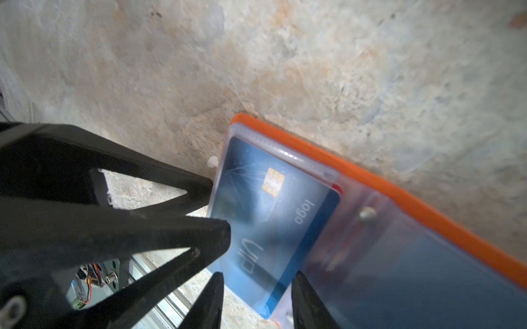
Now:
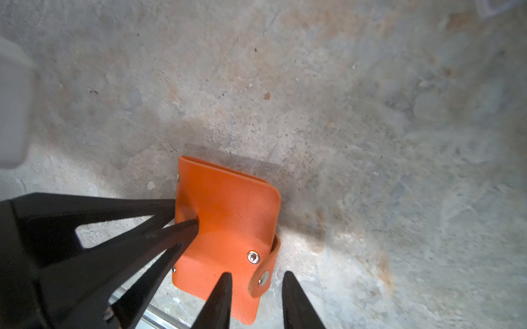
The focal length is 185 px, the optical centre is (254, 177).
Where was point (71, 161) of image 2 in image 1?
[119, 112]
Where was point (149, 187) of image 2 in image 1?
[210, 164]
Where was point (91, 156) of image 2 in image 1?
[142, 109]
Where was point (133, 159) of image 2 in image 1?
[195, 121]
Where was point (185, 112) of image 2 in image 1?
[297, 51]
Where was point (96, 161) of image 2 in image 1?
[147, 116]
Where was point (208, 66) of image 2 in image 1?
out of view
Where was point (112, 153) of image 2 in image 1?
[168, 108]
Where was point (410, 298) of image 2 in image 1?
out of view
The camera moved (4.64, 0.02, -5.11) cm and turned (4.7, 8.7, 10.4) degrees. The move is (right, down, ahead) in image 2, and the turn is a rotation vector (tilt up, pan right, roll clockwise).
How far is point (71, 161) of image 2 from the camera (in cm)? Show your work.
In image 1: (119, 112)
Lens distortion: small
Without the rotation = (119, 112) rotated by (-4.7, -8.7, -10.4) degrees = (64, 152)
Parallax in y = 152 − 161 = -9 px, too small to triangulate
Depth by eye ≈ 18.3 cm
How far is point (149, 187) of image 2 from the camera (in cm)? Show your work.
In image 1: (210, 164)
Lens distortion: small
Without the rotation = (210, 164) rotated by (-4.7, -8.7, -10.4) degrees = (179, 190)
Parallax in x = 179 − 149 = 30 px
Pixels from centre = 179 − 254 = -75 px
Depth = (focal length × move right − pixels from centre × move ahead) ÷ parallax = (185 × 4.64 − (-75) × (-5.11)) ÷ 30 = (858.4 − 383.25) ÷ 30 = 475.15 ÷ 30 = 15.8 cm
